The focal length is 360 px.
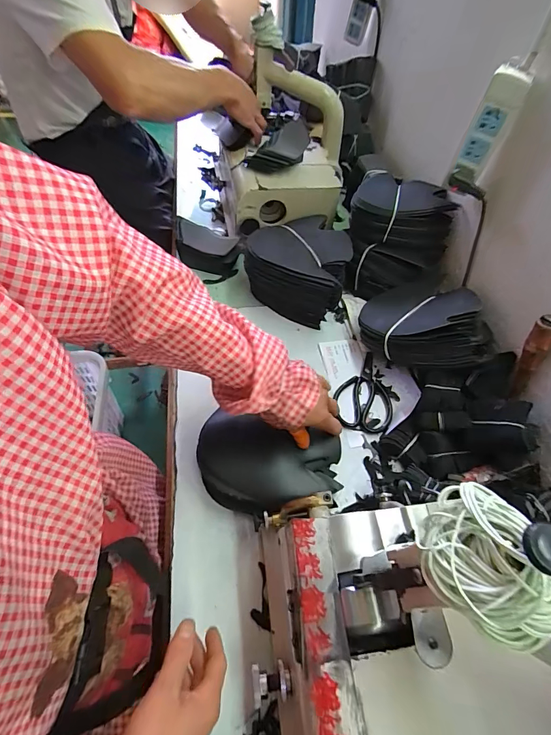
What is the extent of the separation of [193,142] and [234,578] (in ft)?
3.52

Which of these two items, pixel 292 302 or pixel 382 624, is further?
pixel 292 302

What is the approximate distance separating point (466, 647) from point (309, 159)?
871 millimetres

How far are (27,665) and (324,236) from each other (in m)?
0.69

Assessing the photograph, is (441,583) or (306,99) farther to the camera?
(306,99)

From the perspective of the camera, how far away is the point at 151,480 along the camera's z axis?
1.910 feet

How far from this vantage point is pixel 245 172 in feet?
2.48

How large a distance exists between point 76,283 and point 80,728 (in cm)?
37.4

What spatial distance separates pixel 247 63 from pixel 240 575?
982 mm

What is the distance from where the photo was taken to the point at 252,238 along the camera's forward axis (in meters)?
0.69

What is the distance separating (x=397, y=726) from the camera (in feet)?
0.97

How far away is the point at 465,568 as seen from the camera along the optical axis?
7.70 inches

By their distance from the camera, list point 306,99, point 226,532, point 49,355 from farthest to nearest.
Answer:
point 306,99
point 226,532
point 49,355

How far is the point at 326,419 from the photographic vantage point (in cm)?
46.5

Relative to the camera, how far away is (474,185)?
1.939 feet

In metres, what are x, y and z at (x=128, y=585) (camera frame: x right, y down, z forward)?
(-0.142, 0.212, 0.362)

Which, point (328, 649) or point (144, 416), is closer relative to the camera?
point (328, 649)

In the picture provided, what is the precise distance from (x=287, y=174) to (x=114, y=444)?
610 millimetres

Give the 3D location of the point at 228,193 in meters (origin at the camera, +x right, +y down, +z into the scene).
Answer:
(-0.110, -0.420, 0.881)

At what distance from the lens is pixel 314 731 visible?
0.30 m

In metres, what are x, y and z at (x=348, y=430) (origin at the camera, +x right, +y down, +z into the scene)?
(0.120, 0.101, 0.592)

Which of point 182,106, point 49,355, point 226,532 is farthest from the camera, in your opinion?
point 182,106

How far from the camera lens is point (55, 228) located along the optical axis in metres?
0.26
